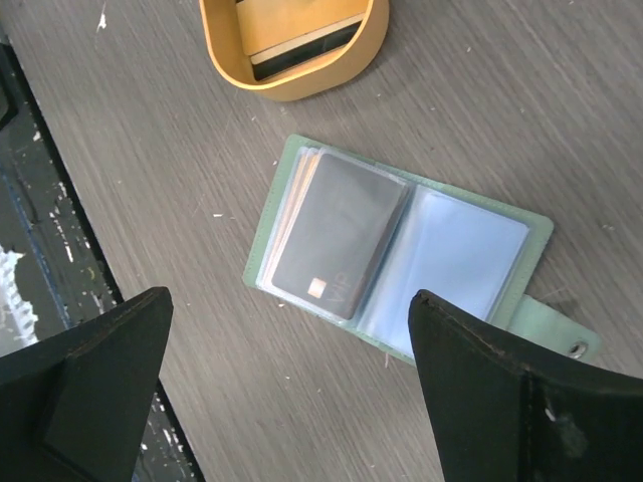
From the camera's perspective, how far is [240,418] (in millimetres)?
308

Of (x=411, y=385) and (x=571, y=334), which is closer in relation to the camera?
(x=571, y=334)

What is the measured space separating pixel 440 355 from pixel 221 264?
21.5 centimetres

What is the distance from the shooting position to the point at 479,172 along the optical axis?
0.796ft

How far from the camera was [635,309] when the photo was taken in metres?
0.220

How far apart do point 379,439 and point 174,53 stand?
302mm

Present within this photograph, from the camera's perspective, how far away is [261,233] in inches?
11.58

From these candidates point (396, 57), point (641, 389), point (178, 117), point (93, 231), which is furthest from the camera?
point (93, 231)

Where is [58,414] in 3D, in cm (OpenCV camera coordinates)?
(-4.9, 3.2, 7.7)

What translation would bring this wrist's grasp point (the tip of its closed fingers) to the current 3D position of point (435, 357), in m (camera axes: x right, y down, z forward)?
(0.044, 0.013, -0.025)

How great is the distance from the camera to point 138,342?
117 millimetres

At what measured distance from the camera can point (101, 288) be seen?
35.2cm

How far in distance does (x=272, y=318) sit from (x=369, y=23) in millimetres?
188

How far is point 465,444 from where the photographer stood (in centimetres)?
10.3

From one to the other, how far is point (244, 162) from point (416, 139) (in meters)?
0.115

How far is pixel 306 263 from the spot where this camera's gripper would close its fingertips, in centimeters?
11.0

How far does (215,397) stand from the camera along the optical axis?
315mm

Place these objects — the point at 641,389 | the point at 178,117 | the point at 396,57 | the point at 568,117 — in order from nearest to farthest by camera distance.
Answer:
the point at 641,389 → the point at 568,117 → the point at 396,57 → the point at 178,117

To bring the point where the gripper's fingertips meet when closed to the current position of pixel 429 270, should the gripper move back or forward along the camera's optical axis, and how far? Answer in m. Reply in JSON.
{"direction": "forward", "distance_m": 0.098}

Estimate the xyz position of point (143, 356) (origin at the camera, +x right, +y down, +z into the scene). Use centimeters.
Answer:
(-5.1, 3.3, 12.0)

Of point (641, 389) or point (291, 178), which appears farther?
point (291, 178)

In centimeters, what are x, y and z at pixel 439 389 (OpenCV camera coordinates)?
(3.2, 4.1, 12.0)

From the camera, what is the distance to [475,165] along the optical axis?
24.3cm

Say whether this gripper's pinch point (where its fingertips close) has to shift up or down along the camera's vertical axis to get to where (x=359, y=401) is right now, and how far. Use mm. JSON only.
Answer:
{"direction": "down", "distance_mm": 81}

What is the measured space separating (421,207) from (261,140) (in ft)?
0.382

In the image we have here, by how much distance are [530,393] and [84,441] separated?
0.287 ft
